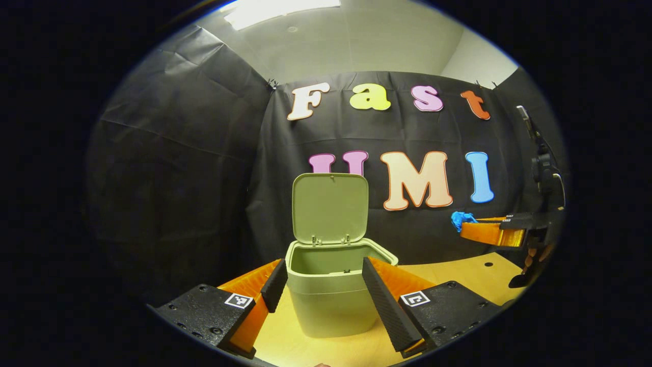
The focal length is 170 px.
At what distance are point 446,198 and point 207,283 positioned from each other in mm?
1138

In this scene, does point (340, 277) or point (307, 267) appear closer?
point (340, 277)

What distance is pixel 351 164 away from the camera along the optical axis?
747 millimetres

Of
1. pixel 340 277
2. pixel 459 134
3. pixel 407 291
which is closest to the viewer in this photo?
pixel 407 291

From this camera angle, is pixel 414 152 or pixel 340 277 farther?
pixel 414 152

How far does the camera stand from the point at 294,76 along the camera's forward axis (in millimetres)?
1022

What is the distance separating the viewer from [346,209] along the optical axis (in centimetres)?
38.8

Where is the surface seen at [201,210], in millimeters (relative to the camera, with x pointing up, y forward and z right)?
(-108, 479, -465)

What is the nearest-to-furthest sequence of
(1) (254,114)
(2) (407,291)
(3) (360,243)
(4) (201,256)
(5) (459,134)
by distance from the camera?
1. (2) (407,291)
2. (3) (360,243)
3. (4) (201,256)
4. (5) (459,134)
5. (1) (254,114)

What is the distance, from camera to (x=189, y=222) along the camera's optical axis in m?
0.416

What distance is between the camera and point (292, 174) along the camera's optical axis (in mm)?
856

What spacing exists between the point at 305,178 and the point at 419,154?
57.6 cm

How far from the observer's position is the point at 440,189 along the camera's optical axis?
0.608 metres

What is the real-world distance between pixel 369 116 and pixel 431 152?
367 mm

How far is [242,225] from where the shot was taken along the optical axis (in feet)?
2.508

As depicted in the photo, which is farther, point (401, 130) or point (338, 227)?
point (401, 130)

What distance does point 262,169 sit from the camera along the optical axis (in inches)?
34.40

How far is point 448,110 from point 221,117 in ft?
3.671

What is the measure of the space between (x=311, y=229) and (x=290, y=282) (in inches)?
6.83

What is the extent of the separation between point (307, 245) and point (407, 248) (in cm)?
54.1

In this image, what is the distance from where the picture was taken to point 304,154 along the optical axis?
2.749 ft

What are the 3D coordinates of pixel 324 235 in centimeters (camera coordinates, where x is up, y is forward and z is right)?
(-14.2, 38.9, 0.0)

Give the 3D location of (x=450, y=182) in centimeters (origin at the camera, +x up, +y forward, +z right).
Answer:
(1.4, 59.3, 58.2)
